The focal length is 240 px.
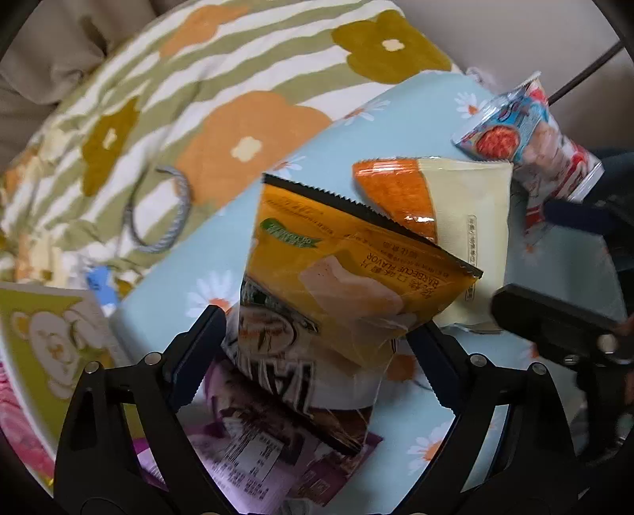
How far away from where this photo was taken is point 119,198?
351mm

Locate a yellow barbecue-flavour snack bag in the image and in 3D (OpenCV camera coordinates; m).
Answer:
(349,273), at (0.011, 0.010, 0.082)

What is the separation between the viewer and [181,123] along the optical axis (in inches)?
14.96

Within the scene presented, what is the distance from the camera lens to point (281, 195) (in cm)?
12.0

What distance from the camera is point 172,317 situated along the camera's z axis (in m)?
0.15

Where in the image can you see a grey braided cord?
(180, 220)

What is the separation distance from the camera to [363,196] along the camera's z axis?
0.548 ft

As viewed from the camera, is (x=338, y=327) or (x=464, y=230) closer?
(x=338, y=327)

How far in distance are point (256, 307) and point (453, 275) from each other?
2.90 inches

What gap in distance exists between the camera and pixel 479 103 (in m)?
0.18

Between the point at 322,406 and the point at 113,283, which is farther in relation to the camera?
the point at 113,283

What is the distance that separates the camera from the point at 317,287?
82 millimetres

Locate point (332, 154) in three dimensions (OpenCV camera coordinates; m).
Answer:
(0.012, -0.066, 0.173)

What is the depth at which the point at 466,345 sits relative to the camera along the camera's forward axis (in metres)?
0.15

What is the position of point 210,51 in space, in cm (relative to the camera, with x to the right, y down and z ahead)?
(-25.1, -45.7, 40.6)

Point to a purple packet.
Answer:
[254,456]

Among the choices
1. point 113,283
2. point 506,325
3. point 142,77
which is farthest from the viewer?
point 142,77

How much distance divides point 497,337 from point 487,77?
76.9 centimetres

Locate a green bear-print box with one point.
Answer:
(48, 341)

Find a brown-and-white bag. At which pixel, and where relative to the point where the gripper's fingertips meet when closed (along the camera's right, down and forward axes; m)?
(277, 357), offset (-0.015, 0.010, -0.043)

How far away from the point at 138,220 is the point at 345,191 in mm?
393

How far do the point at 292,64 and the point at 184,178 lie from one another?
1.029ft
